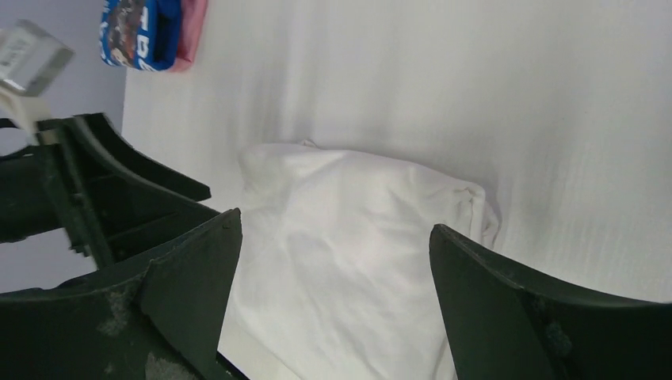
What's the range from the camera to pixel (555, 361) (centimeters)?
6.3 centimeters.
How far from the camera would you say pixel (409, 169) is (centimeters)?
25.9 centimeters.
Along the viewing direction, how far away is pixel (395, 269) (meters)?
0.264 meters.
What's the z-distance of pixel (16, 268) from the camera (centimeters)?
64.1 centimeters.
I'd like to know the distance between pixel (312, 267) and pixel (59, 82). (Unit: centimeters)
64.7 centimeters.
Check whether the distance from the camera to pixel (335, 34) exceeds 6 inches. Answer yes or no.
Yes.
